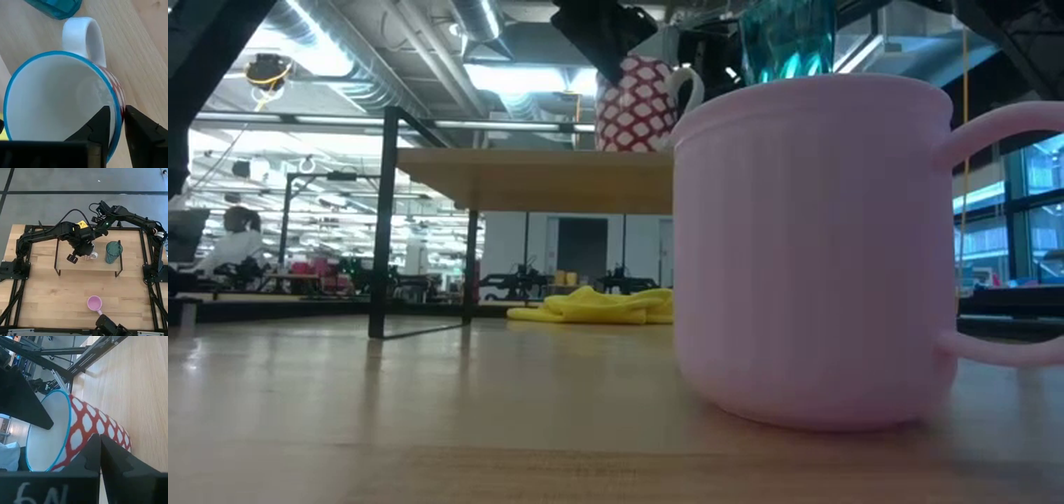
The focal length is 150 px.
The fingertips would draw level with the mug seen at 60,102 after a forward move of 1.4 in.
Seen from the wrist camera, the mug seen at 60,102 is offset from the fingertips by 2.0 in left.
